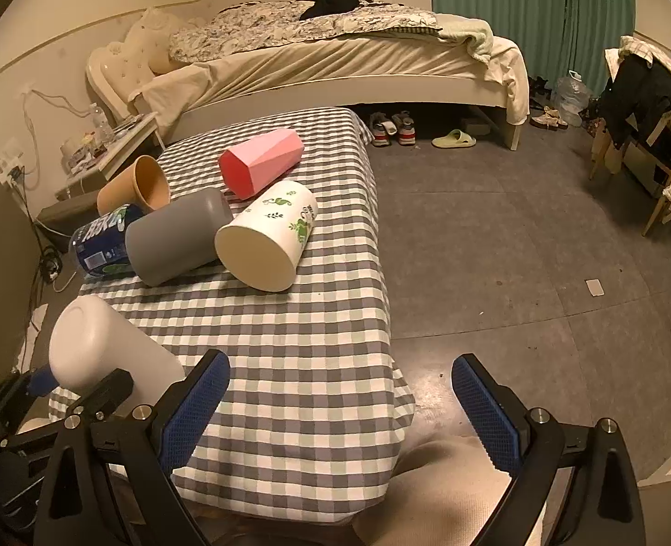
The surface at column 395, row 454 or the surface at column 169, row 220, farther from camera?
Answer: The surface at column 169, row 220.
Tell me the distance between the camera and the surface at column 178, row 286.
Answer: Approximately 25.7 cm.
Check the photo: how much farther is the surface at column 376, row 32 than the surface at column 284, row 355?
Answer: Approximately 64.3 cm.
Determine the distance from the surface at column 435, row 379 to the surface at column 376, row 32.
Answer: Approximately 126.7 cm.
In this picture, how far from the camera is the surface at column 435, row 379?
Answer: Approximately 64.5 cm.
